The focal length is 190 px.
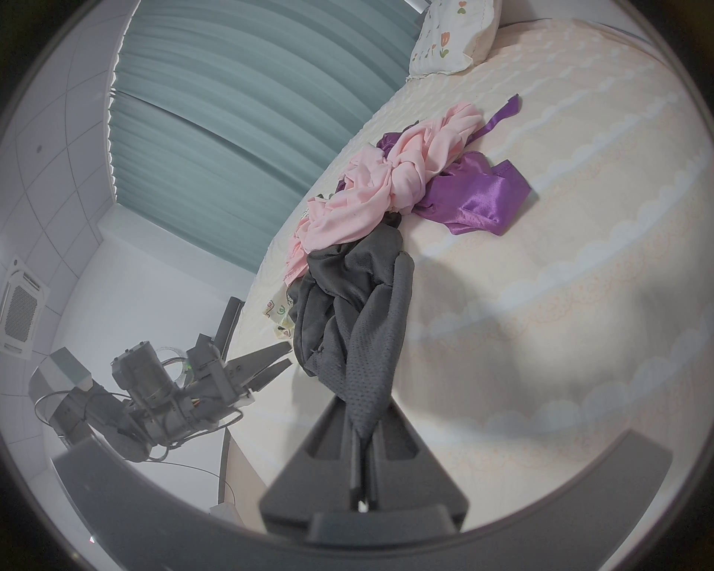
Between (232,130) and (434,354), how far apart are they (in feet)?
6.306

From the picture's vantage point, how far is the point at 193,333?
2.117 meters

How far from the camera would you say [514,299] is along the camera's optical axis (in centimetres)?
10.4

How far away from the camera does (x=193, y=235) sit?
6.911 ft

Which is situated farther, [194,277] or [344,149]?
[194,277]

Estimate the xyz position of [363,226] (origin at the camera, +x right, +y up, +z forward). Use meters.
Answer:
(0.008, 0.062, 0.197)

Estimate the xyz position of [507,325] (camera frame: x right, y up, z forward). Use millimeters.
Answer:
(96, -25, 102)

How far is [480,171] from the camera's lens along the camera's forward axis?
14.7 cm

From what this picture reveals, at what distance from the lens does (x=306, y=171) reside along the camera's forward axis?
1.459 meters

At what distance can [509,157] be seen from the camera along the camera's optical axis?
137 millimetres

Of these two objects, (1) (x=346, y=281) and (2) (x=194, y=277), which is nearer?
(1) (x=346, y=281)

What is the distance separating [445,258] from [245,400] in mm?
261

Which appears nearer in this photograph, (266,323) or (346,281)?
(346,281)

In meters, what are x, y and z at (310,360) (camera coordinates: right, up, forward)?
(-0.051, -0.083, 0.204)

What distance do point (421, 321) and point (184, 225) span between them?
119.75 inches

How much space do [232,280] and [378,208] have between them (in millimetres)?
2963

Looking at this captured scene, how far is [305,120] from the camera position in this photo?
110.0cm

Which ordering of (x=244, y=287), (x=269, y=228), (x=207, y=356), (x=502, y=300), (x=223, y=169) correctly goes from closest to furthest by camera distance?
1. (x=502, y=300)
2. (x=207, y=356)
3. (x=223, y=169)
4. (x=269, y=228)
5. (x=244, y=287)

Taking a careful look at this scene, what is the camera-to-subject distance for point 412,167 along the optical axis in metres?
0.184

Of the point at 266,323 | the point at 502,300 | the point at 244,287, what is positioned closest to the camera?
the point at 502,300

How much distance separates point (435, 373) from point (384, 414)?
76 mm

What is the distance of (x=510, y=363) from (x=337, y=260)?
0.177 m

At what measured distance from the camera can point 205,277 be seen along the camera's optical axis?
2.253 m
